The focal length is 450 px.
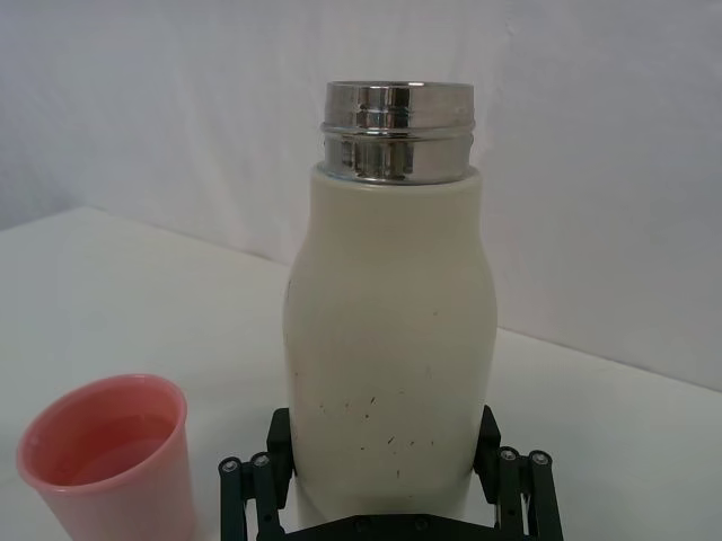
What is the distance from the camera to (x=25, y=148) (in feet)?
2.180

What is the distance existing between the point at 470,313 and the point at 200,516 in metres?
0.220

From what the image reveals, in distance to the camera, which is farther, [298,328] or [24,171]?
[24,171]

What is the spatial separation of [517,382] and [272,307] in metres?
0.239

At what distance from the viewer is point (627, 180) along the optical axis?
1.039 ft

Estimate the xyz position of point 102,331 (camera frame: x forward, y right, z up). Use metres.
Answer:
(0.402, -0.239, -0.050)

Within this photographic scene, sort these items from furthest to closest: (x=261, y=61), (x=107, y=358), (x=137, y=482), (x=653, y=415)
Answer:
(x=261, y=61) > (x=107, y=358) > (x=653, y=415) > (x=137, y=482)

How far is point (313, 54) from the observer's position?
1.268 feet

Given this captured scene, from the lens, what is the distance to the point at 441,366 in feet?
0.382

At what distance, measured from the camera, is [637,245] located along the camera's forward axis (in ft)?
1.091

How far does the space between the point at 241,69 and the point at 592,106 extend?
31.2cm

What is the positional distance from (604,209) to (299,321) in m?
0.296

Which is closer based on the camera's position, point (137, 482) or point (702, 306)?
point (137, 482)

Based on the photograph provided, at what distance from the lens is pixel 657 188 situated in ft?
1.018

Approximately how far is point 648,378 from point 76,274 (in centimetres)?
57.9

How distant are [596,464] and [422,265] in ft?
0.850

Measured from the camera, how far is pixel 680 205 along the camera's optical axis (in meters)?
0.308

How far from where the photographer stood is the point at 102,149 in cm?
58.0

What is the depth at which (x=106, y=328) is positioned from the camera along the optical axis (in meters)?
0.406

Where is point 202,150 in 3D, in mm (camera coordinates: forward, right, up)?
(497, -182, 143)

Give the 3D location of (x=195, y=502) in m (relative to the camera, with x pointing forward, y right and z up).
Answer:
(0.258, -0.099, -0.131)

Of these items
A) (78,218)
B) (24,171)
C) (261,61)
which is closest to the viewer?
(261,61)

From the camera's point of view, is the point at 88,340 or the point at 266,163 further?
the point at 266,163
